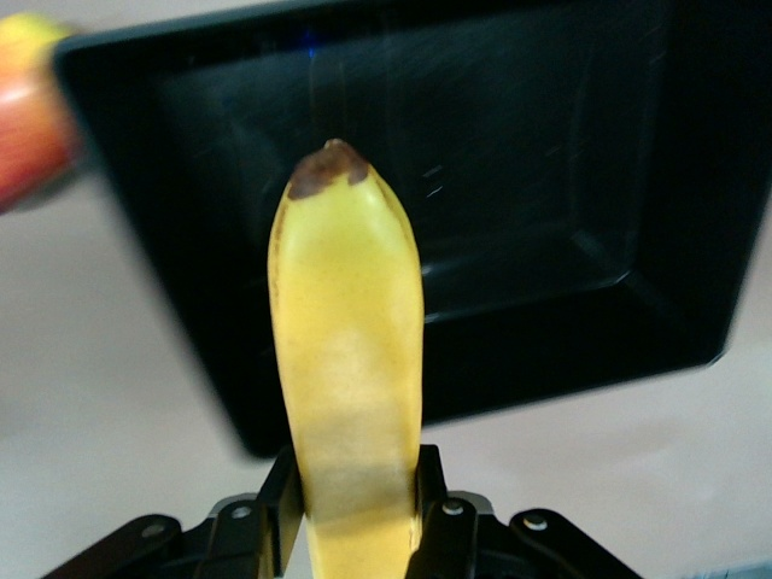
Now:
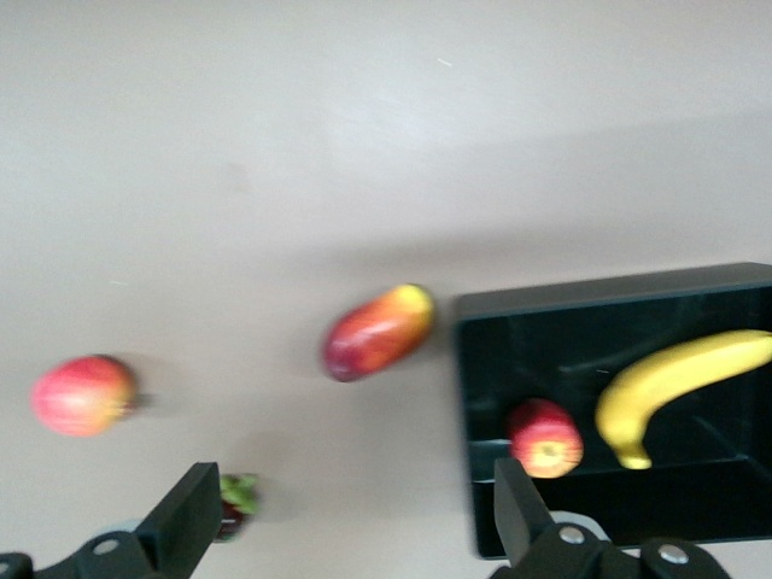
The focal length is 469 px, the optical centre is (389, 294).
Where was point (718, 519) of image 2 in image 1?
[583, 362]
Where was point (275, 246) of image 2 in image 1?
out of view
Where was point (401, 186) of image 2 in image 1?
out of view
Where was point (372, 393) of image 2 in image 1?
[72, 242]
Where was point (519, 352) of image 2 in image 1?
[297, 150]
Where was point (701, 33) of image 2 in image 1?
out of view
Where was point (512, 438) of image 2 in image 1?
hidden
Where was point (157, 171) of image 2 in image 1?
out of view
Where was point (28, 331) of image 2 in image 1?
out of view
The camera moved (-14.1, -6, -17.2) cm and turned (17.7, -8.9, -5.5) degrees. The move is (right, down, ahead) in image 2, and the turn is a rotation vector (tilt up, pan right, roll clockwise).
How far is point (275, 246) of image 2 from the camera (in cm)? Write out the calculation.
In image 1: out of view, so can't triangulate
Depth ~ 46.7 cm
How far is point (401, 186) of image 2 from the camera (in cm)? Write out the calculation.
In image 1: out of view, so can't triangulate
Depth ~ 44.8 cm
